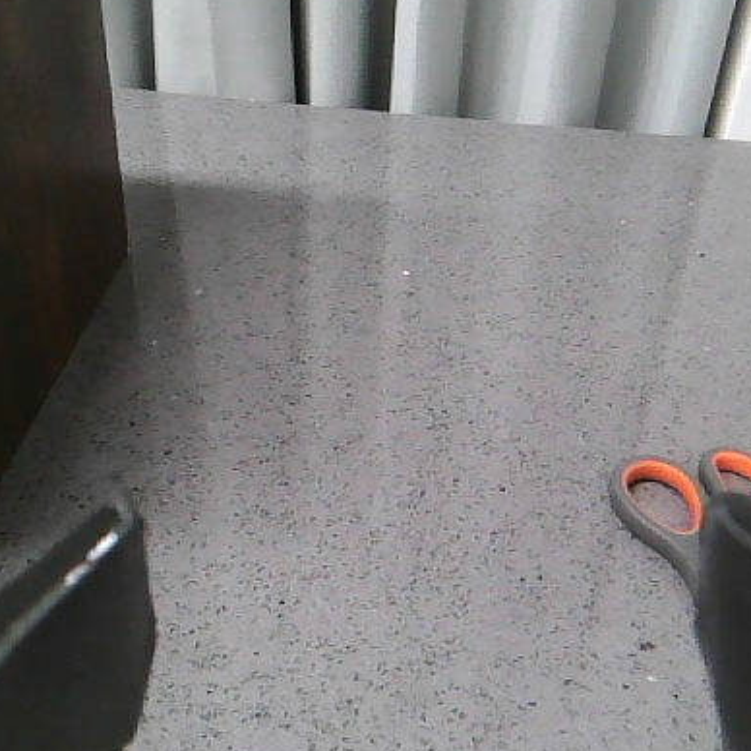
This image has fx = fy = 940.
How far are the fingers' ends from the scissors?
28.7 cm away.
